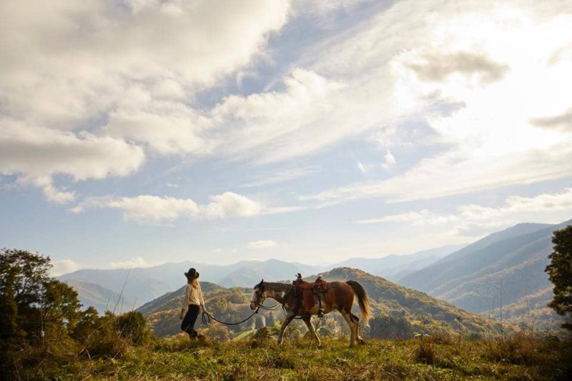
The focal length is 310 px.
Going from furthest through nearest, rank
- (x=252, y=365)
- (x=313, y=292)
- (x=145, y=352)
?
(x=313, y=292) > (x=145, y=352) > (x=252, y=365)

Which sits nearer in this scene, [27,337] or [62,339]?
[62,339]

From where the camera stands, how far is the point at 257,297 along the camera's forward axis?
550 inches

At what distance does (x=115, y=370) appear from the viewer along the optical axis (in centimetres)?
763

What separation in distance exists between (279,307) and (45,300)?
15271 mm

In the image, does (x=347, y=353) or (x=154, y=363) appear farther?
(x=347, y=353)

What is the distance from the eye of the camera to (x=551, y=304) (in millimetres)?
21953

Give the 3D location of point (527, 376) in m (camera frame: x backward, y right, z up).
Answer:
(-7.45, 5.78, -4.45)

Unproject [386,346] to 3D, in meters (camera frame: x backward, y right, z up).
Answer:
(-11.39, 3.68, -5.71)

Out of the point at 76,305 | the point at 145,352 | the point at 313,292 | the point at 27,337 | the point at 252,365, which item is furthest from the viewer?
the point at 76,305

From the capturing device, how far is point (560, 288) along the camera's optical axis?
849 inches

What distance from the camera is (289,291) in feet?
44.5

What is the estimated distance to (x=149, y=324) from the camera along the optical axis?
1561cm

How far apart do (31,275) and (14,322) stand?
418 cm

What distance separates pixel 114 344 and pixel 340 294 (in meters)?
8.32

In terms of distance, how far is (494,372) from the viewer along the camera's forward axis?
7957 mm

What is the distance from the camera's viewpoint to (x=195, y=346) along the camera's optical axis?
1078cm

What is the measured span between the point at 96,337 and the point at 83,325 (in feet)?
44.8

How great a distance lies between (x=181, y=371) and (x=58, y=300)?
1725 cm

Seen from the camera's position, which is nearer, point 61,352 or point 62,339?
point 61,352

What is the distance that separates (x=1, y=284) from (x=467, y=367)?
82.0ft

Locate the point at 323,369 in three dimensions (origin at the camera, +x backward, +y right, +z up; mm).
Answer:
(-7324, 884, -4210)

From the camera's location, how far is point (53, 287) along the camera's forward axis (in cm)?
2020
